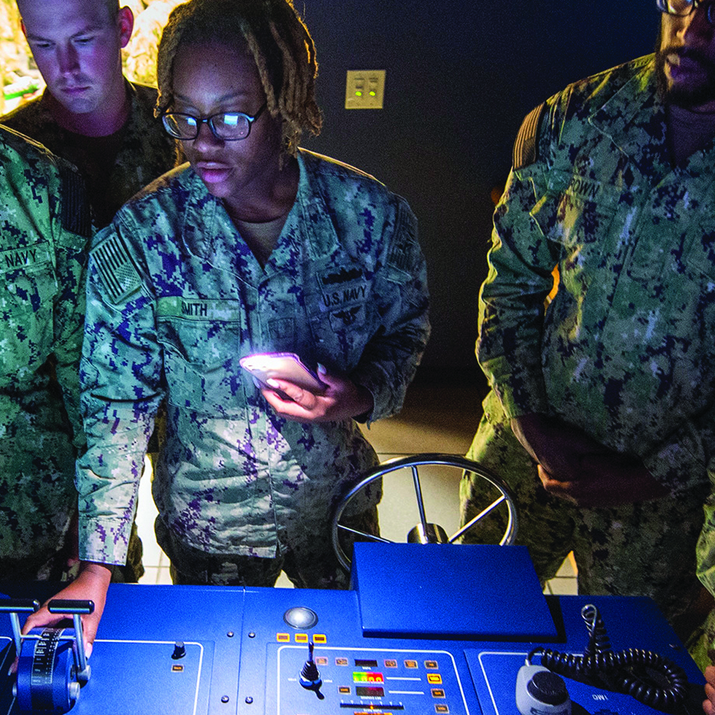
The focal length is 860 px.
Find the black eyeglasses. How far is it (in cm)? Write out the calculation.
Location: (217, 124)
Opposite edges: (160, 124), (254, 123)
Size in pixels = √((254 − 160)² + (124 − 123)²) = 94 px
Real size ≈ 12.3 cm
Distance = focal length × real size ÷ size in pixels = 860 × 12.3 ÷ 94 = 112.5 cm
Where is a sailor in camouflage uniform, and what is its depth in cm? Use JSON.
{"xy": [124, 161], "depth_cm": 158.6}
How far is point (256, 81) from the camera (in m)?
1.12
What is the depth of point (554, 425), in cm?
144.2
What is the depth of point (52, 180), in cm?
128.6
